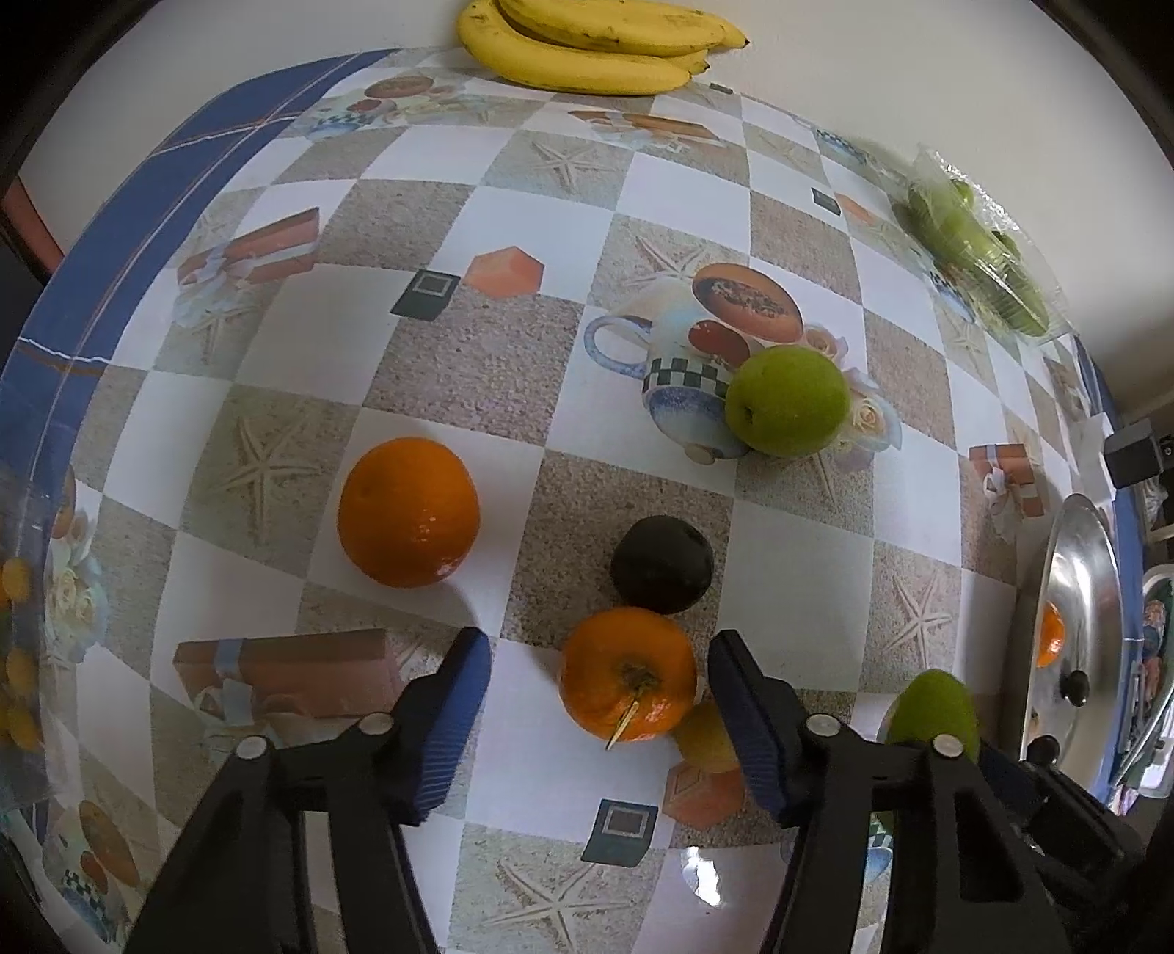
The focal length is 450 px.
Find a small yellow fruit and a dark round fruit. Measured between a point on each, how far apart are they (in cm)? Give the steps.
Small yellow fruit: at (703, 740), depth ≈ 11.1 cm
Dark round fruit: at (662, 564), depth ≈ 11.9 cm
Offset in the image plane ≈ 5.0 cm
Depth offset = 11.9 - 11.1 = 0.8 cm
Distance = sqrt(offset in the image plane^2 + depth offset^2) = sqrt(5.0^2 + 0.8^2) = 5.1 cm
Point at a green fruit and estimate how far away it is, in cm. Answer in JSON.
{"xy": [789, 398], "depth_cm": 12.5}
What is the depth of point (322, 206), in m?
0.150
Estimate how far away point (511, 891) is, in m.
0.107
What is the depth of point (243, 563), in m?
0.117
